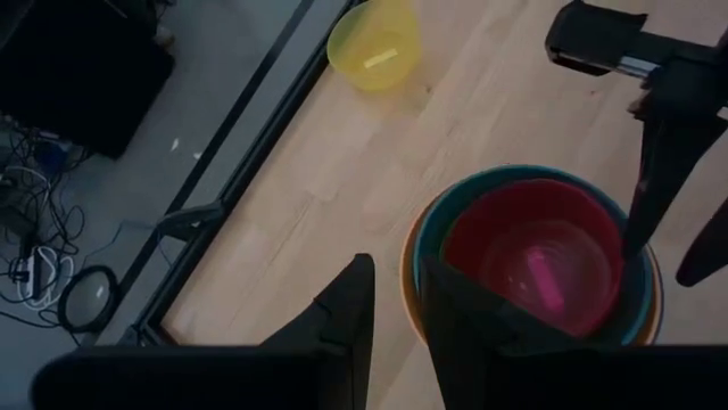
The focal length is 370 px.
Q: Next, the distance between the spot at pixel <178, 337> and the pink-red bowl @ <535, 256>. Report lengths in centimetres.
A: 44
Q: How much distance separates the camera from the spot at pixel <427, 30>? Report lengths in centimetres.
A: 49
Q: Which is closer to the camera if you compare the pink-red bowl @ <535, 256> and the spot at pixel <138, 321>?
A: pink-red bowl @ <535, 256>
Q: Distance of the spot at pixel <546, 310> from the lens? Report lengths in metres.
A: 0.28
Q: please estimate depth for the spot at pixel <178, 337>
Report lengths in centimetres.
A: 47
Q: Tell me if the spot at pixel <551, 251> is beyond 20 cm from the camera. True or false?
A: True.
